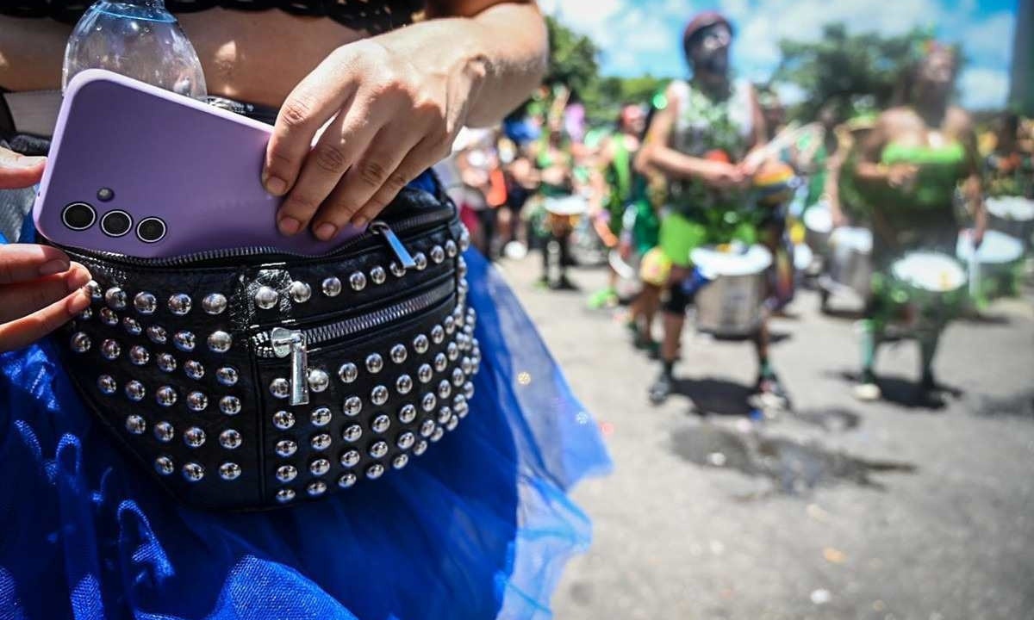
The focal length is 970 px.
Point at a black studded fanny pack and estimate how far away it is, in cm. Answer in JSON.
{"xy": [280, 358], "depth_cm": 47.3}
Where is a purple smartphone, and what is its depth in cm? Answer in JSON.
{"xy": [157, 175], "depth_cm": 45.1}
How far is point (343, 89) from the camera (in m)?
0.451
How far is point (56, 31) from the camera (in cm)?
50.1
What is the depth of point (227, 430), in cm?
47.6
